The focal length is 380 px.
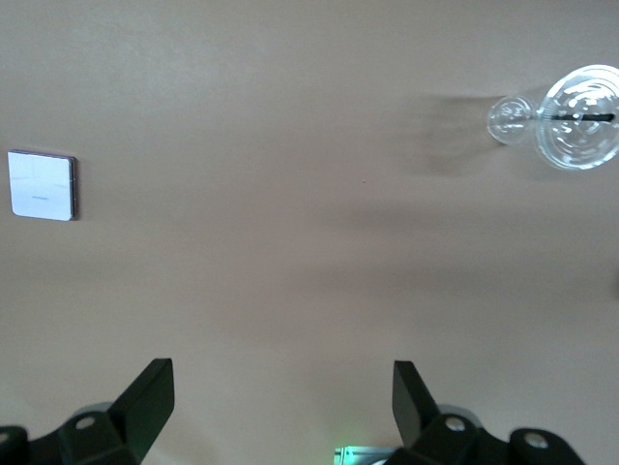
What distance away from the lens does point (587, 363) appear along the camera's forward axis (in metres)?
0.62

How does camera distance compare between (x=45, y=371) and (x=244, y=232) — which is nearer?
(x=244, y=232)

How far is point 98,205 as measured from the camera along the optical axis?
514 mm

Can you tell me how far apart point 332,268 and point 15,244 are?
17.82 inches

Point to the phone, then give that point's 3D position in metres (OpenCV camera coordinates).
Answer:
[43, 185], at (-0.352, -0.063, 0.485)

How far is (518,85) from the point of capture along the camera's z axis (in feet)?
1.59

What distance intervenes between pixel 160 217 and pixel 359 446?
511 millimetres

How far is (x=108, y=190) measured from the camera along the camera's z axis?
20.01 inches

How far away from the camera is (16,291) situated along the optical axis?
1.796 ft

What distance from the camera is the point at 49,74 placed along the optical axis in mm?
464

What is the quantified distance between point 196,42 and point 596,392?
82.8cm

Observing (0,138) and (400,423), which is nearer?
(400,423)

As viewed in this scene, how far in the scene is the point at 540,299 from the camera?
580mm

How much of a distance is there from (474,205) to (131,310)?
0.53m

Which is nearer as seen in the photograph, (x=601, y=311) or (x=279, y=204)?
(x=279, y=204)

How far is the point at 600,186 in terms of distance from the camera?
1.740ft

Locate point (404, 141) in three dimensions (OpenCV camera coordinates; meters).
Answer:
(0.125, -0.124, 0.503)

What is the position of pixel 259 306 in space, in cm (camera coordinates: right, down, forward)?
(-7.9, 11.0, 56.8)
